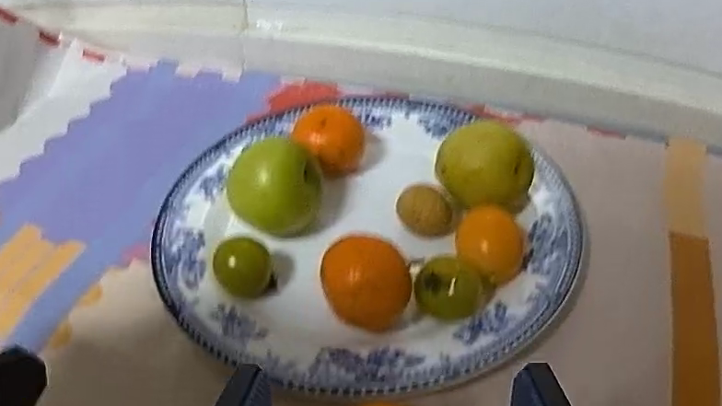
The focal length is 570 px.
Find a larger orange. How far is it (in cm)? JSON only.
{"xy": [365, 272], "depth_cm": 21.9}
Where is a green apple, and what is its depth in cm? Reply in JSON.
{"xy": [273, 185], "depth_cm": 25.9}
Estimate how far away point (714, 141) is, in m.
0.31
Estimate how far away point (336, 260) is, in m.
0.22
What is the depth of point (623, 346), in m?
0.23
